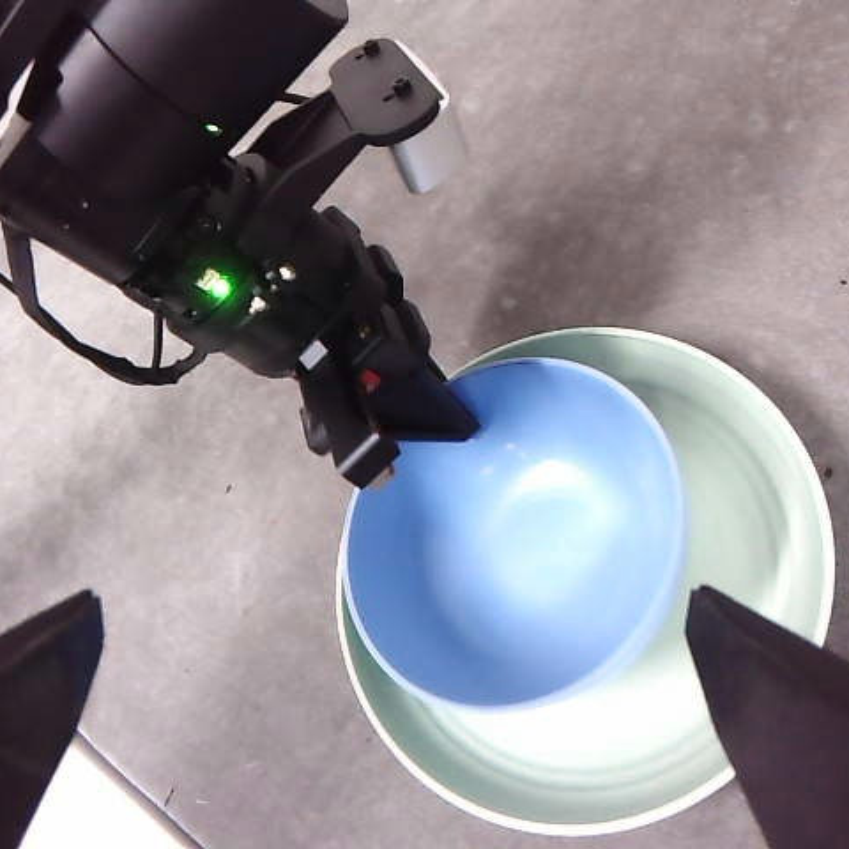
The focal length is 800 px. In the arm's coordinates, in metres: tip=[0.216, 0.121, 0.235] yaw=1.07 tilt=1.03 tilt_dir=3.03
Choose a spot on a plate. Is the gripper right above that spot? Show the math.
Plate: at (752, 513)
Spot straight below the gripper: (705, 774)
Offset right in the image ≈ 0.032 m
Offset up in the image ≈ 0.092 m
Image right, in the arm's axes = (cos(yaw), sin(yaw)) = (cos(1.07), sin(1.07)) = (0.480, 0.877)
Image up, in the arm's axes = (-sin(yaw), cos(yaw)) = (-0.877, 0.480)
Move = offset right × image right + offset up × image up = 0.032 × (0.480, 0.877) + 0.092 × (-0.877, 0.480) = (-0.065, 0.072) m
Target = tip + move = (0.216, 0.121) + (-0.065, 0.072) = (0.151, 0.193) m
Distance to move = √((-0.065)² + 0.072²) = 0.097 m
Lined up (within 0.02 m)? 0.097 ≥ 0.02, so no
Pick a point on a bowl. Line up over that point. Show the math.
Bowl: at (522, 533)
Spot straight below the gripper: (705, 774)
Offset right in the image ≈ -0.058 m
Offset up in the image ≈ 0.099 m
Image right, in the arm's axes = (cos(yaw), sin(yaw)) = (cos(1.07), sin(1.07)) = (0.480, 0.877)
Image up, in the arm's axes = (-sin(yaw), cos(yaw)) = (-0.877, 0.480)
Move = offset right × image right + offset up × image up = -0.058 × (0.480, 0.877) + 0.099 × (-0.877, 0.480) = (-0.115, -0.003) m
Target = tip + move = (0.216, 0.121) + (-0.115, -0.003) = (0.101, 0.118) m
Distance to move = √((-0.115)² + (-0.003)²) = 0.115 m
Already lined up (within 0.02 m)? 0.115 ≥ 0.02, so no
